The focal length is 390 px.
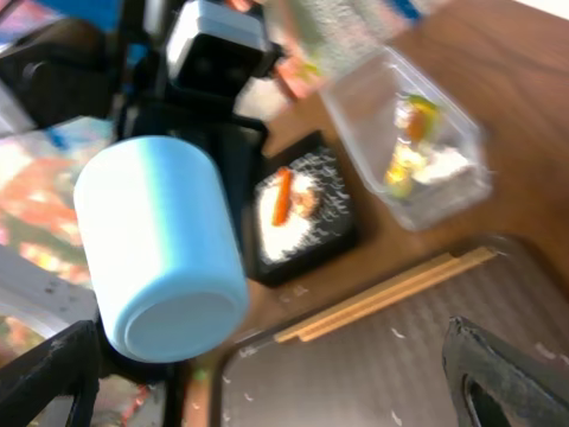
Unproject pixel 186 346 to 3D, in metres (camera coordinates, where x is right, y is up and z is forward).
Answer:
(-0.042, -0.057, 0.163)

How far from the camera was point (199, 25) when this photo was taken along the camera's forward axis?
17.8 centimetres

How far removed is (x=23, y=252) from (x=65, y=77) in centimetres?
110.4

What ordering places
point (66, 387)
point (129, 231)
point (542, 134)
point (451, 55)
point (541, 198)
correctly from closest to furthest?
point (66, 387) → point (129, 231) → point (541, 198) → point (542, 134) → point (451, 55)

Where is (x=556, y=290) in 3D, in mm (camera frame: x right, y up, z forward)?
(252, -71, 360)

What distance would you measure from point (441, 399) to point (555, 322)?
122mm

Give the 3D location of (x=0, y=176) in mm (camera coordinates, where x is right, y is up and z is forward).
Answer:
(-739, 97, 973)

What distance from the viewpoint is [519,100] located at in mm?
532

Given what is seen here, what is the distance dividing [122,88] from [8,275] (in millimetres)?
279

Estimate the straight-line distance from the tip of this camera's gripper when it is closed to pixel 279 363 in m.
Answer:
0.415

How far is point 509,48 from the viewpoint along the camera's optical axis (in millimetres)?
611

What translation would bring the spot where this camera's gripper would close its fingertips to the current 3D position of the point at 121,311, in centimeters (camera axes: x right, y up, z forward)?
(-5.7, -0.2, 4.5)

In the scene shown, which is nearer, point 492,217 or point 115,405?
point 492,217

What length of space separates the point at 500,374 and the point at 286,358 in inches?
16.92

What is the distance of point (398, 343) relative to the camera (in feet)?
1.351

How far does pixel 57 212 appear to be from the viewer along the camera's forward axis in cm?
106.3

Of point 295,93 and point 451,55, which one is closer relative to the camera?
point 451,55

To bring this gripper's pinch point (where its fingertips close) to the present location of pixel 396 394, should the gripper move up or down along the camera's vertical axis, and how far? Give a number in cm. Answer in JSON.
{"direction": "down", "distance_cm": 14.4}

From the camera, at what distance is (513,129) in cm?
50.6

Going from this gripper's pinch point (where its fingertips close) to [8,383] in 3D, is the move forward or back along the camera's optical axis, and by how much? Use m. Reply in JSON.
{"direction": "back", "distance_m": 0.025}

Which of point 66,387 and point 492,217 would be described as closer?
point 66,387

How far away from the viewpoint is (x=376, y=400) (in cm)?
38.8

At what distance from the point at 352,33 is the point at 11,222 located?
40.93 inches

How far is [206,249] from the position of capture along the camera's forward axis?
0.498 ft

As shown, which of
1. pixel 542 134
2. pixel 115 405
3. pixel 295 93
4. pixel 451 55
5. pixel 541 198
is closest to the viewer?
pixel 541 198

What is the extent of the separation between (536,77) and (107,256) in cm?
61.3

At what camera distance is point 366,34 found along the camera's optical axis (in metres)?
0.849
